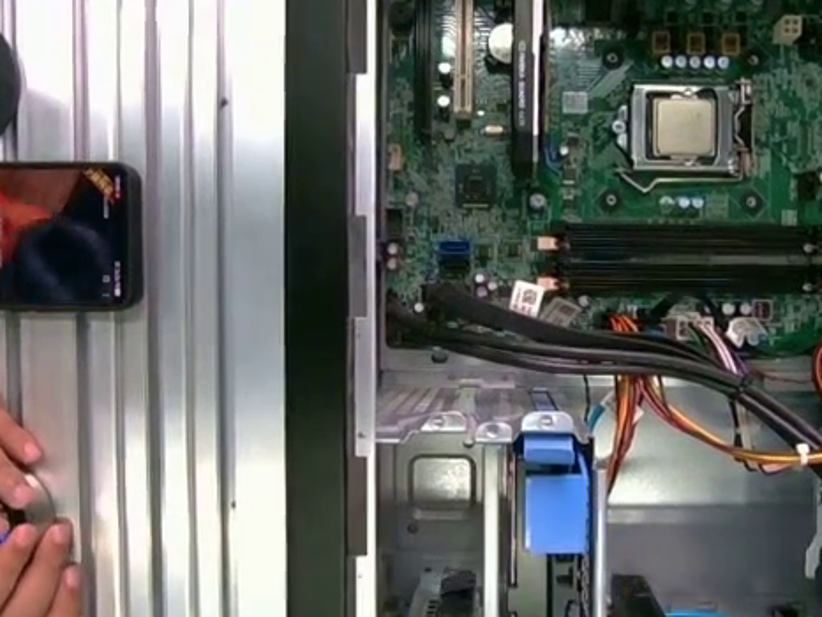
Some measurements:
To put a marker next to the blue bracket @ (558,476) on the side nearest the phone @ (39,237), should it go on the left or right of the blue bracket @ (558,476) in the photo?
a. right
b. left

b

Would moving the gripper rightward in the image take it from the phone @ (39,237) toward the blue bracket @ (558,476)?
a. no
b. yes

b

